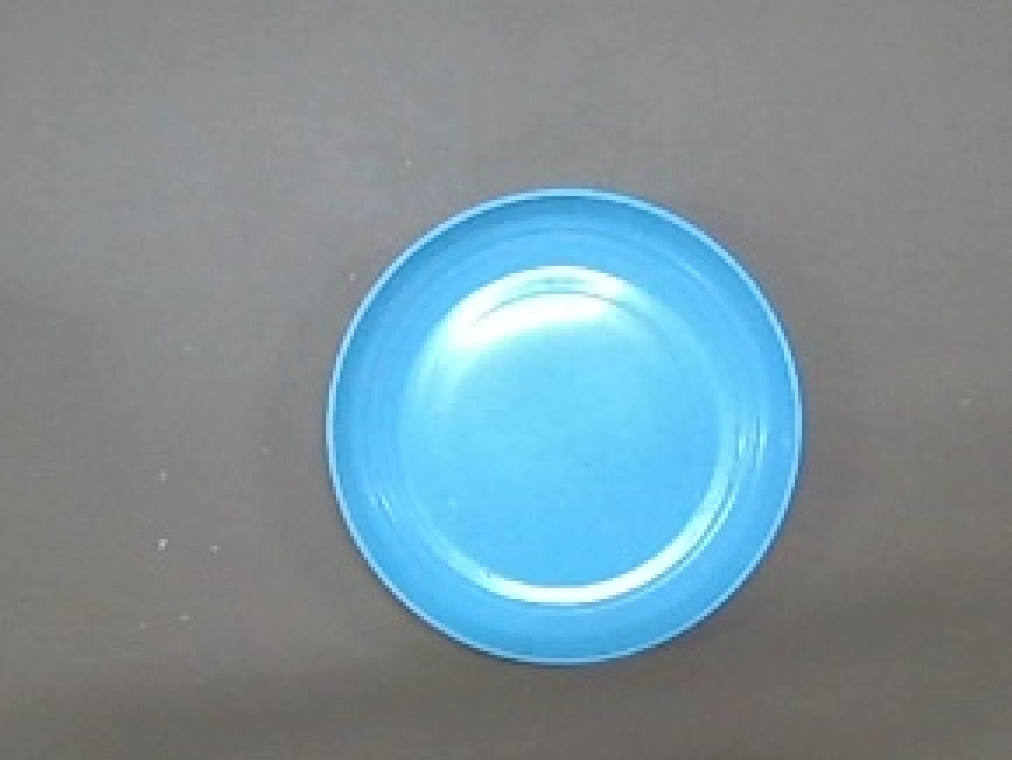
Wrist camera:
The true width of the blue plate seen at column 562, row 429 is 0.20 m.
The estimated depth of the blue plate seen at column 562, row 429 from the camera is 0.58 m.
